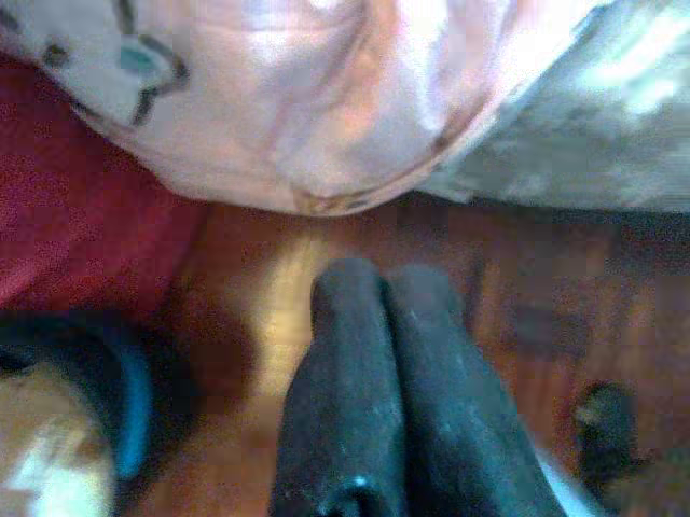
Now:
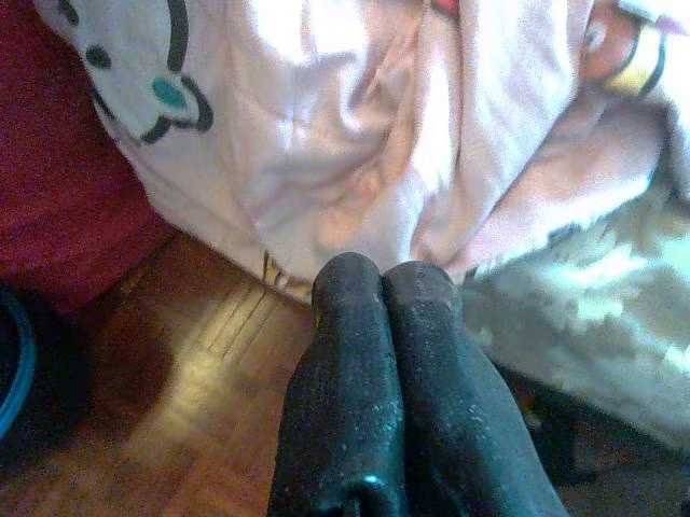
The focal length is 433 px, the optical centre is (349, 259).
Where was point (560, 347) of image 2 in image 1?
[618, 162]
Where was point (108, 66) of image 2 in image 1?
[67, 60]
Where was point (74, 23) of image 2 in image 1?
[18, 29]
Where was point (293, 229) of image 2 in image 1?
[310, 148]
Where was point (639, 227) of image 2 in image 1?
out of view
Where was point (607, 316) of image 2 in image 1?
[662, 101]
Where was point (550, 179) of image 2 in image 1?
out of view
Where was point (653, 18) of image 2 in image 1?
out of view
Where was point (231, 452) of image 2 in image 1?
hidden
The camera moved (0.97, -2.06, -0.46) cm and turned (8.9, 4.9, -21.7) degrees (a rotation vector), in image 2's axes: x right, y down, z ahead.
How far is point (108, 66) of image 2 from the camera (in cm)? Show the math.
Same point in image 1: (67, 60)
Lens distortion: small
Corrected for the turn = (67, 60) rotated by (-8.9, -4.9, 21.7) degrees = (117, 35)
Parallax in y = 35 - 66 = -31 px
Pixels from centre = 35 - 259 = -224 px
Depth = (focal length * move down - pixels from centre * move ahead) / parallax = (433 * (-2.06) - (-224) * (-0.46)) / (-31) = (-891.98 - 103.04) / (-31) = -995.02 / (-31) = 32.1 cm
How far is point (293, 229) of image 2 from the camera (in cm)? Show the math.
Same point in image 1: (310, 148)
Lens distortion: small
Corrected for the turn = (310, 148) rotated by (-8.9, -4.9, 21.7) degrees = (305, 202)
Parallax in y = 202 - 229 = -27 px
Pixels from centre = 202 - 259 = -57 px
Depth = (focal length * move down - pixels from centre * move ahead) / parallax = (433 * (-2.06) - (-57) * (-0.46)) / (-27) = (-891.98 - 26.22) / (-27) = -918.2 / (-27) = 34.0 cm
